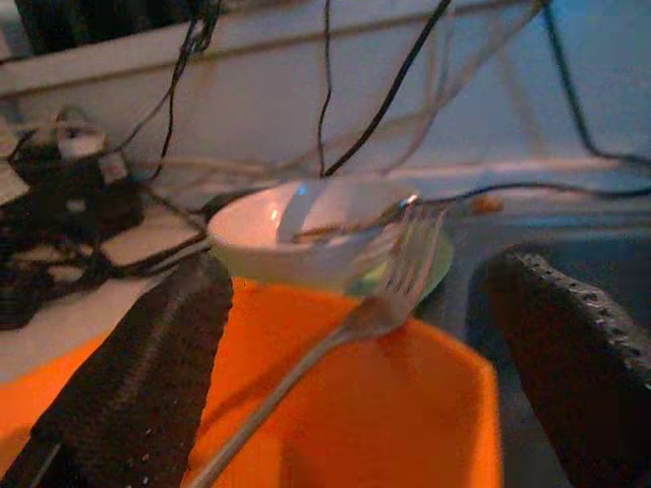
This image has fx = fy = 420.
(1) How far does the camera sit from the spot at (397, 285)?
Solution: 0.174 m
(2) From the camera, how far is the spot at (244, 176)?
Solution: 0.546 m
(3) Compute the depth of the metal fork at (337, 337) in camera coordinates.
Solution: 0.167 m
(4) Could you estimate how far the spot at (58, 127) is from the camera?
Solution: 0.601 m
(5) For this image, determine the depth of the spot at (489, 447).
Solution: 0.110 m
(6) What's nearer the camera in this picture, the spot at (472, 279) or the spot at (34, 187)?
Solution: The spot at (472, 279)
